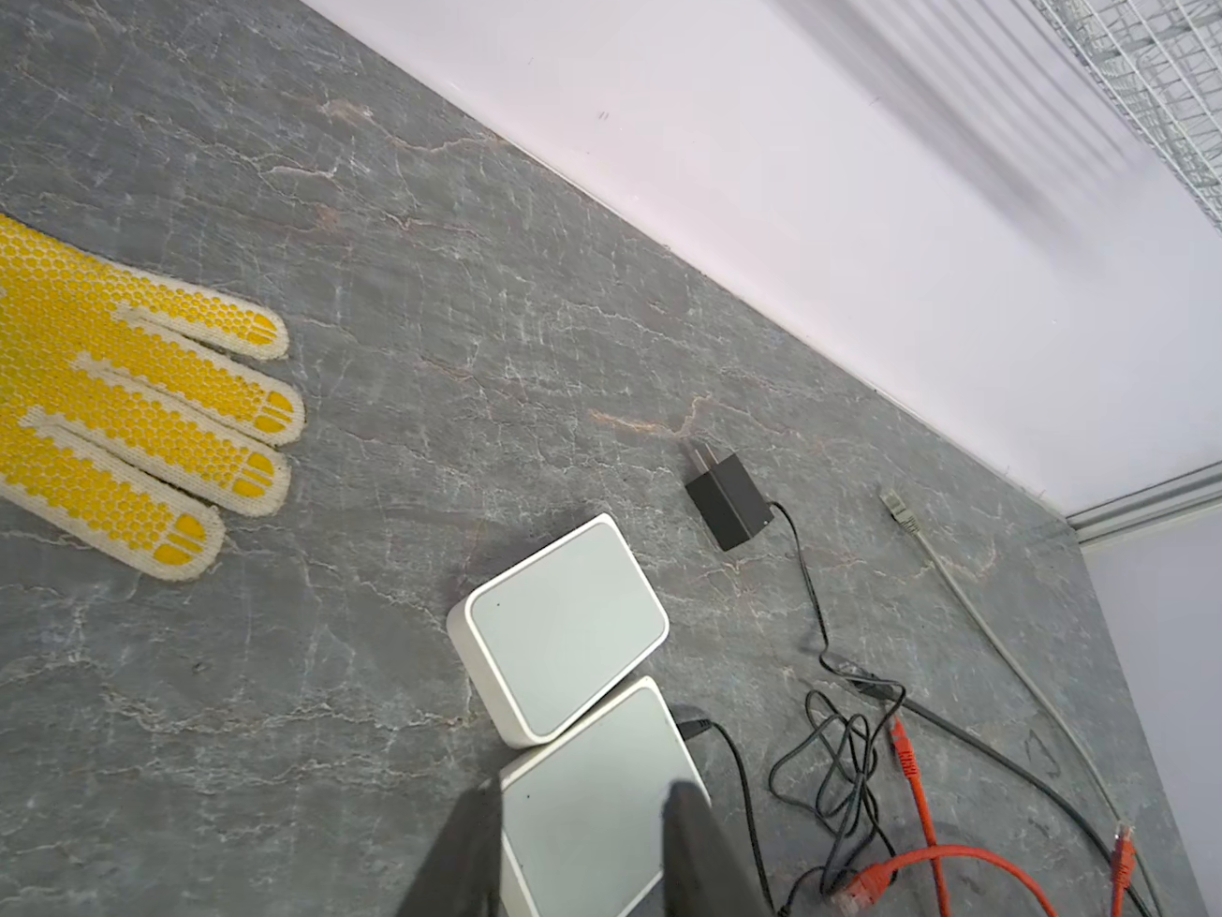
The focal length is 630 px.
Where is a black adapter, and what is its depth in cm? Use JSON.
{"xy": [725, 494], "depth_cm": 40.1}
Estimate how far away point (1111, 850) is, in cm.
52.4
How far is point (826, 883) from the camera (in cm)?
35.0
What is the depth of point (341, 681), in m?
0.260
